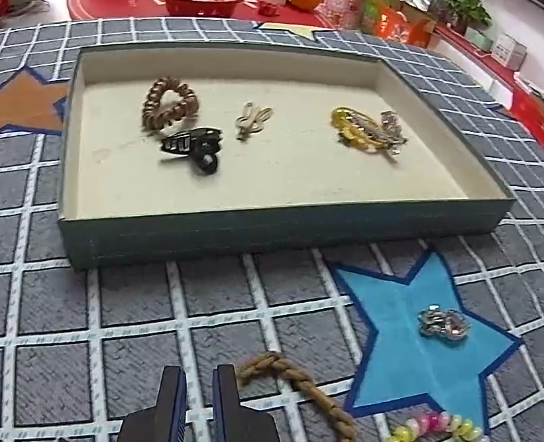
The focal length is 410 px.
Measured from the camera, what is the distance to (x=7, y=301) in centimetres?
16.1

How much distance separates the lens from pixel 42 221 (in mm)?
199

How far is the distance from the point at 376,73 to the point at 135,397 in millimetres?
375

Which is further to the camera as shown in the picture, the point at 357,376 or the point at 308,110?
the point at 308,110

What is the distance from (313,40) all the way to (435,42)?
6.667 ft

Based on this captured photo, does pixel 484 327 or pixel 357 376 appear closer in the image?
pixel 357 376

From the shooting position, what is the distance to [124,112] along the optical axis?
0.931 feet

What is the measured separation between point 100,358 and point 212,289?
0.063 metres

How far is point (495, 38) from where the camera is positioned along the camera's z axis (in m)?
1.989

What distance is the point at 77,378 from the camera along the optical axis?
145 mm

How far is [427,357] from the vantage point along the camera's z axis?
19.2cm

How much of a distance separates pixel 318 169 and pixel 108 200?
137 millimetres

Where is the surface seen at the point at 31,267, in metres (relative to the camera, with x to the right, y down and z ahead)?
(-0.119, 0.021, 0.177)

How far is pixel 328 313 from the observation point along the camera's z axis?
0.198 m

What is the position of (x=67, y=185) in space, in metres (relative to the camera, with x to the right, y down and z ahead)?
(-0.101, -0.020, 0.186)

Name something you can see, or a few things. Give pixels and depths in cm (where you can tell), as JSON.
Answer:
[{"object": "cluttered round table", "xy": [130, 4], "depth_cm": 88.6}, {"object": "pink-and-yellow bead bracelet", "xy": [472, 440]}, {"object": "silver clip", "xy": [254, 120], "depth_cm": 29.7}, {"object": "shallow tray", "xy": [283, 224], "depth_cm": 20.2}, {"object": "brown coil hair tie", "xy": [169, 102]}, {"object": "braided brown bracelet", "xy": [313, 403]}]

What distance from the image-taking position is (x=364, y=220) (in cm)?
21.9
